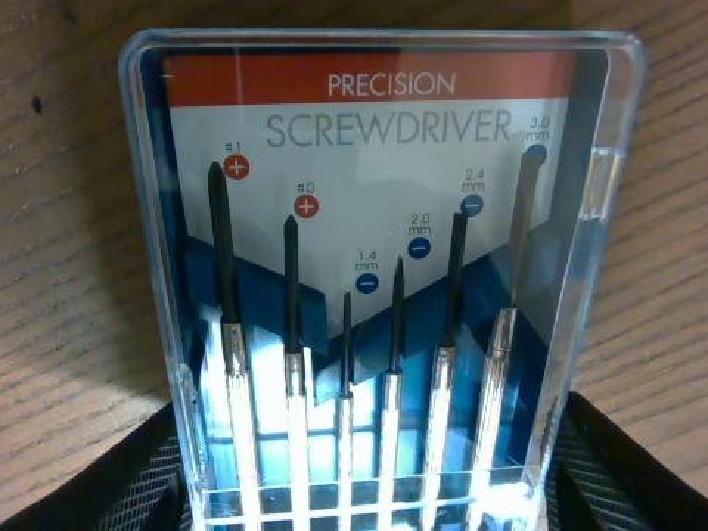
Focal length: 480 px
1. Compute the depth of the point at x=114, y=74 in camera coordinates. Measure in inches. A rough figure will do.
3 in
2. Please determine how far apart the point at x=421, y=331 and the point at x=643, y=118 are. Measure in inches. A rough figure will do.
2 in
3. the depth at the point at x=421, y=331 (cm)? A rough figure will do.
8 cm
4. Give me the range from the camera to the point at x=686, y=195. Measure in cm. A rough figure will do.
9 cm
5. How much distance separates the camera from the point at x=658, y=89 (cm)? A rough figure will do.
9 cm
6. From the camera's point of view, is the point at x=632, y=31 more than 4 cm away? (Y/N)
Y
